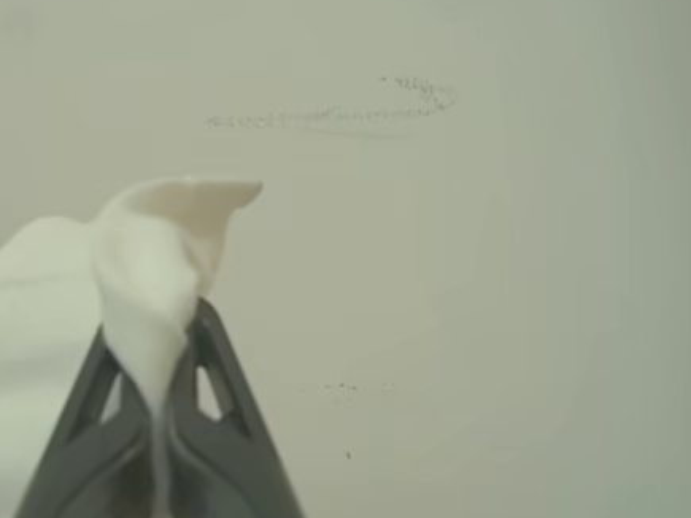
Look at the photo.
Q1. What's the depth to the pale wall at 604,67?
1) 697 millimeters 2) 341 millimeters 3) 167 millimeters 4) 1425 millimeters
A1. 2) 341 millimeters

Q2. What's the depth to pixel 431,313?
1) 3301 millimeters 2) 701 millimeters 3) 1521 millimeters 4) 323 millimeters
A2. 4) 323 millimeters

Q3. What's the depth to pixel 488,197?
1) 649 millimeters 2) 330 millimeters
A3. 2) 330 millimeters

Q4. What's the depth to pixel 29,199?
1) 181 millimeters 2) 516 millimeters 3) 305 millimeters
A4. 3) 305 millimeters

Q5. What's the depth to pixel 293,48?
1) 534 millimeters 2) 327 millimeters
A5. 2) 327 millimeters

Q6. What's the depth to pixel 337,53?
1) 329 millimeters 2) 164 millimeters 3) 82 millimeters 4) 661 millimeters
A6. 1) 329 millimeters

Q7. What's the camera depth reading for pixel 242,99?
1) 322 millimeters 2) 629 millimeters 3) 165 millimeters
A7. 1) 322 millimeters

